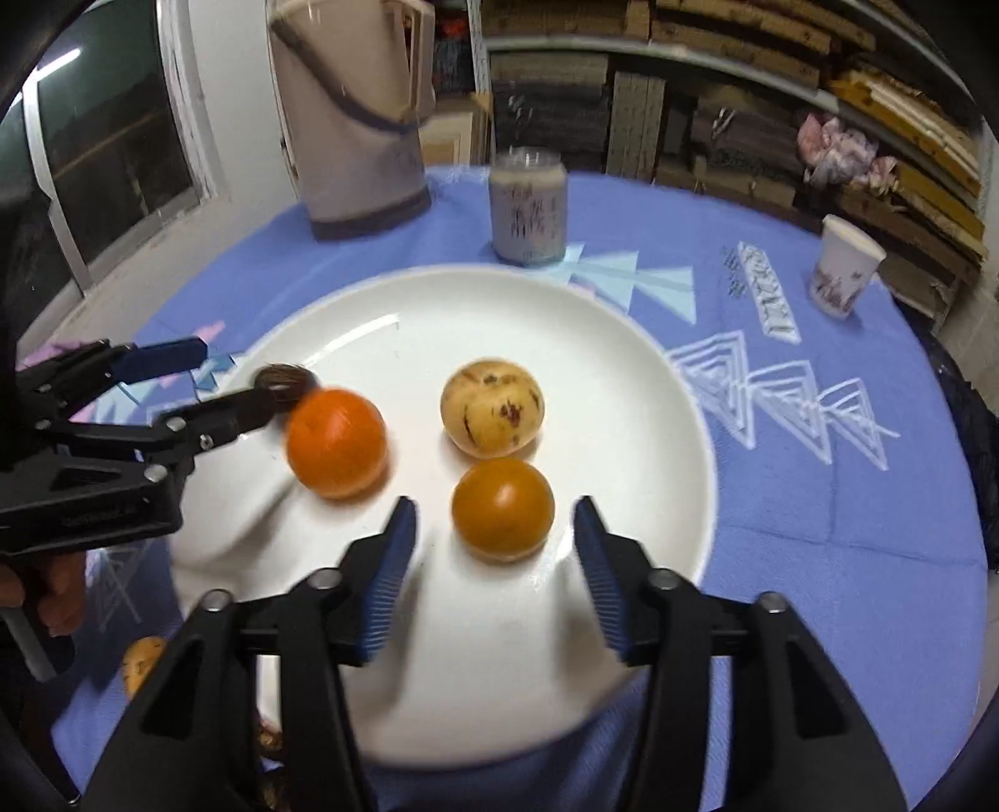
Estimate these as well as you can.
Q: Trimming the picture from its left side, which would disappear sooner: the dark brown fruit at (285, 378) or the smaller orange fruit at (503, 509)?
A. the dark brown fruit B. the smaller orange fruit
A: A
Q: With two side-by-side cameras at this spot, which would have the smaller pixel offset between views: the dark brown fruit at (285, 378) or the tall beige thermos?
A. the dark brown fruit B. the tall beige thermos
A: B
Q: Subtracting the camera distance of the tall beige thermos from that of the smaller orange fruit at (503, 509), is the result positive or negative?
A. positive B. negative
A: B
